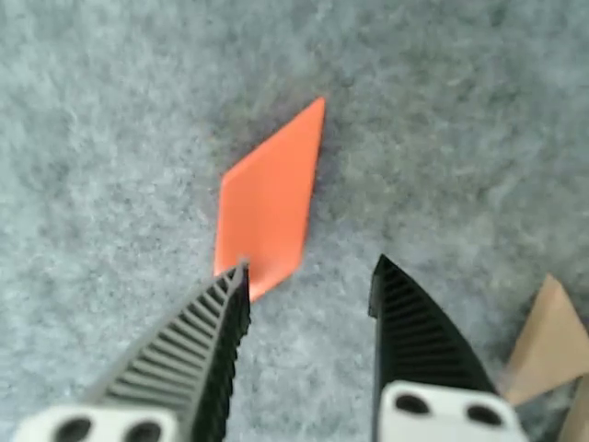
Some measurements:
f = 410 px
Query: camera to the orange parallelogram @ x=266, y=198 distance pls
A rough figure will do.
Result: 115 mm
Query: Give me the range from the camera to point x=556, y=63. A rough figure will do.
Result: 106 mm
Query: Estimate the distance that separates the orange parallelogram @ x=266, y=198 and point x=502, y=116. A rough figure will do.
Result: 67 mm
